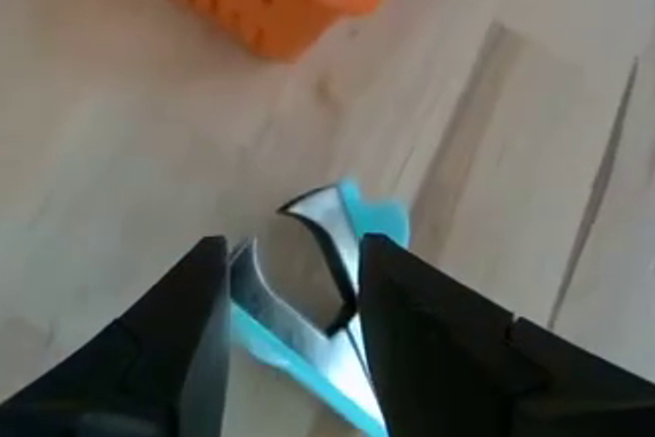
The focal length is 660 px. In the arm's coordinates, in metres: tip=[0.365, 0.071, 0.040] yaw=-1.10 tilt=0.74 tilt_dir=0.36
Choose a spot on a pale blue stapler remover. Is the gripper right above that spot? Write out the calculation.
Pale blue stapler remover: at (317, 353)
Where the gripper would land: (282, 301)
Error right in the picture: about 0.008 m
Error up in the picture: about -0.011 m
Picture right, in the arm's axes = (cos(yaw), sin(yaw)) = (cos(-1.10), sin(-1.10)) = (0.454, -0.891)
Picture up, in the arm's axes = (-sin(yaw), cos(yaw)) = (0.891, 0.454)
Move = error right * picture right + error up * picture up = 0.008 * (0.454, -0.891) + (-0.011) * (0.891, 0.454) = (-0.006, -0.012) m
New position = tip + move = (0.365, 0.071) + (-0.006, -0.012) = (0.359, 0.059) m
Distance to move = sqrt((-0.006)^2 + (-0.012)^2) = 0.013 m
Lined up (within 0.02 m)? 0.013 < 0.02, so yes
